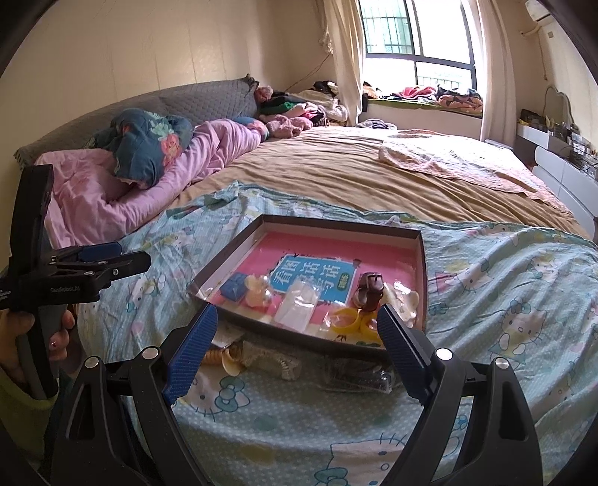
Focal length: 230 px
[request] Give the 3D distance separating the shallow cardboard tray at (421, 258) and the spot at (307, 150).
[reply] about 878 mm
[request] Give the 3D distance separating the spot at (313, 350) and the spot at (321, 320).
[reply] about 48 mm
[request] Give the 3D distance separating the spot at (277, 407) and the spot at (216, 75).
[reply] about 2411 mm
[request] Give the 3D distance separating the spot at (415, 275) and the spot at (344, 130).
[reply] about 1446 mm
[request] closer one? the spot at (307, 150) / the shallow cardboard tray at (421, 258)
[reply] the shallow cardboard tray at (421, 258)
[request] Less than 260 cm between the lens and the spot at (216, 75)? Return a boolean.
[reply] true
